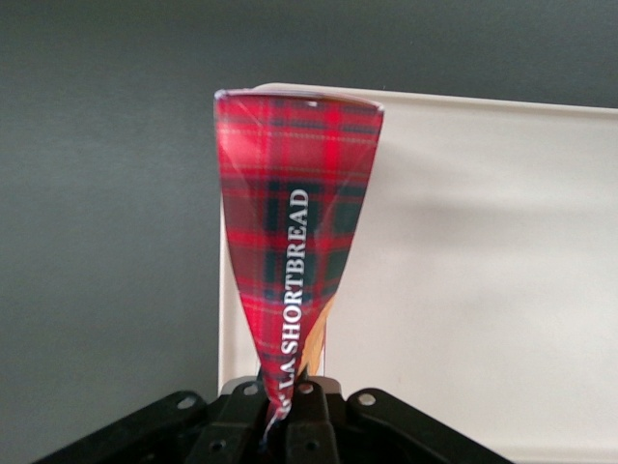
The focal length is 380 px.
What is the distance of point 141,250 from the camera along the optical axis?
0.26 m

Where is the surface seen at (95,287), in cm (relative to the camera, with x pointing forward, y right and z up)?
(26.2, -15.2, -3.5)

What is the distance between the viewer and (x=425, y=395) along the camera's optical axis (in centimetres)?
28.6

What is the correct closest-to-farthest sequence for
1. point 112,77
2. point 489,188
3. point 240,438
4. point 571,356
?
point 240,438
point 112,77
point 489,188
point 571,356

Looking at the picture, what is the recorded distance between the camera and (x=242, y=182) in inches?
3.71

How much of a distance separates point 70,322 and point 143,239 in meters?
0.08

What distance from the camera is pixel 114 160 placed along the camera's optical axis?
245 millimetres

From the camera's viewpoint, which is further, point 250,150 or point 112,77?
point 112,77

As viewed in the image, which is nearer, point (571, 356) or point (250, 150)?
point (250, 150)

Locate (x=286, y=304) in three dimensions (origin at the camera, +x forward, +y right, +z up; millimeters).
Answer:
(100, -7, -18)

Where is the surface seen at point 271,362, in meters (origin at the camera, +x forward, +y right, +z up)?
(0.104, -0.011, -0.035)

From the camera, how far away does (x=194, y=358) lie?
0.28 m

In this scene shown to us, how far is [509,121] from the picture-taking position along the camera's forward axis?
0.25 m

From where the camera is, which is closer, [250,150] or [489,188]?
[250,150]

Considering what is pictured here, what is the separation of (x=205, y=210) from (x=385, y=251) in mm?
127

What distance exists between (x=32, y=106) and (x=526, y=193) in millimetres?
333

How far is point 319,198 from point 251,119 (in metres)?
0.03

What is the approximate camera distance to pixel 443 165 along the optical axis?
25.3 centimetres

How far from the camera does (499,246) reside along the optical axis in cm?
26.6

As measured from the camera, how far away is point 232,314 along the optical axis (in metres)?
0.26

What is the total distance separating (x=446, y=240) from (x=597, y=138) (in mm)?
124

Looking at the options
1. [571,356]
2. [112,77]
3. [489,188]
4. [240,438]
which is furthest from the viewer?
[571,356]

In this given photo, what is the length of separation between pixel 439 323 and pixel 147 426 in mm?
224
